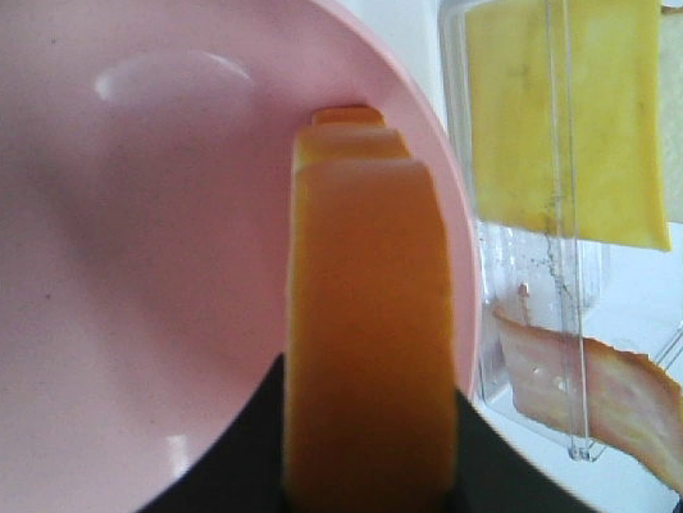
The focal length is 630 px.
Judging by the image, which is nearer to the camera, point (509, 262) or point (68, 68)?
point (68, 68)

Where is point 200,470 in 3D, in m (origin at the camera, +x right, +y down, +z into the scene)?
(-0.017, 0.026, 0.080)

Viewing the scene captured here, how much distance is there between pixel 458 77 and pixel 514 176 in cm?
4.4

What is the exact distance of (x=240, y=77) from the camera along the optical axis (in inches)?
6.41

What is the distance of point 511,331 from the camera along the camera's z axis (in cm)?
26.5

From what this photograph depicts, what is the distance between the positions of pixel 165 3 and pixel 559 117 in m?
0.13

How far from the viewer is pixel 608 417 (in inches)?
9.32

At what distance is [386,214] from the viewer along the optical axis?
73mm

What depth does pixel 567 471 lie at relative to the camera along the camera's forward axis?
0.37 metres

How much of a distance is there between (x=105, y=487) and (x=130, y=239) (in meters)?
0.06

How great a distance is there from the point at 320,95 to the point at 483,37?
0.09 meters

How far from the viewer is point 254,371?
187 millimetres

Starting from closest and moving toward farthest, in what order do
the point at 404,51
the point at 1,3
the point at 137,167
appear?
the point at 1,3, the point at 137,167, the point at 404,51

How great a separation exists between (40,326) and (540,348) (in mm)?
183

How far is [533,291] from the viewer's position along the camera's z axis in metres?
0.24

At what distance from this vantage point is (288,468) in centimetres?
7.1

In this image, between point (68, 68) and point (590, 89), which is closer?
point (68, 68)

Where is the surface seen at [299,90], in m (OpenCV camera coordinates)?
(-0.012, -0.045, 0.172)

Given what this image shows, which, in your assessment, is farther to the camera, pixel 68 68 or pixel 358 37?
pixel 358 37

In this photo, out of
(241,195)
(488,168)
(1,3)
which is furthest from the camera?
(488,168)

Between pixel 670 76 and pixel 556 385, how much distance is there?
14.7 centimetres

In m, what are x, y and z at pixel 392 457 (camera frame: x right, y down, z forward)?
(0.006, 0.022, 0.071)

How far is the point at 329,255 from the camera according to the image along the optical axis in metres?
0.07
